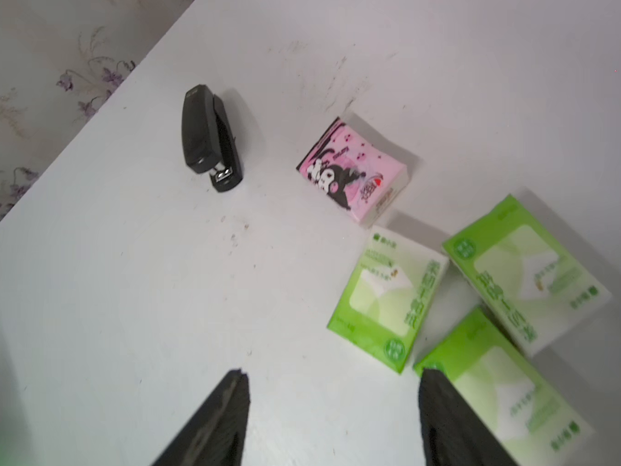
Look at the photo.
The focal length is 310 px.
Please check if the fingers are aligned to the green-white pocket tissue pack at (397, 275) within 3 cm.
No
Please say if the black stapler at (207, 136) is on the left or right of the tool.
The black stapler at (207, 136)? left.
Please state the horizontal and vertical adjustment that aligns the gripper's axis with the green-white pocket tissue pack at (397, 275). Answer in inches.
It's 1.7 in to the right and 1.3 in down.
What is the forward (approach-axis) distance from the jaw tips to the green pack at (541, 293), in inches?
2.8 in more.
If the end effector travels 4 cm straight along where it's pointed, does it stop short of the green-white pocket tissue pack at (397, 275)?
Yes
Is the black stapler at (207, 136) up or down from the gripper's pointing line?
In the tool frame, pointing straight at the black stapler at (207, 136) requires the gripper to move up.
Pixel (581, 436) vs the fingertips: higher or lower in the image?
In the image, pixel (581, 436) appears lower than the fingertips.
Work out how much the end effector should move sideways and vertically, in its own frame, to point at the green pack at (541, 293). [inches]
The alignment correction needed for the green pack at (541, 293) in the tool frame is 4.6 in to the right and 1.0 in down.
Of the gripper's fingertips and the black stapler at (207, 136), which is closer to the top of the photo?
The black stapler at (207, 136) is closer to the top edge than the gripper's fingertips.
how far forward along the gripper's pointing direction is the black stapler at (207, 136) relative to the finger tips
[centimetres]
20.0 cm or so.
